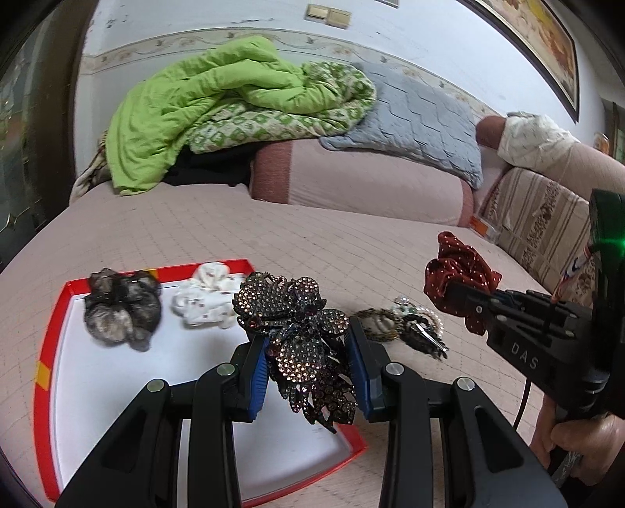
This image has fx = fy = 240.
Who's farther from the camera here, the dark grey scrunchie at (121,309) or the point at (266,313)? The dark grey scrunchie at (121,309).
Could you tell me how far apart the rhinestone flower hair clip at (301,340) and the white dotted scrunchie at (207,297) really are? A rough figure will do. 0.15 meters.
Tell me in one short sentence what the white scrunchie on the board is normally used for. It is used to tie back hair.
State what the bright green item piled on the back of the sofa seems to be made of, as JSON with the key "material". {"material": "fabric"}
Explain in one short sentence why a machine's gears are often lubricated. Lubrication reduces friction and wear between the gear teeth.
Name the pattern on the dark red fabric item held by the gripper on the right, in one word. Dots
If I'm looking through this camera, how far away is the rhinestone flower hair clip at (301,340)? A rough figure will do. 0.10 meters.
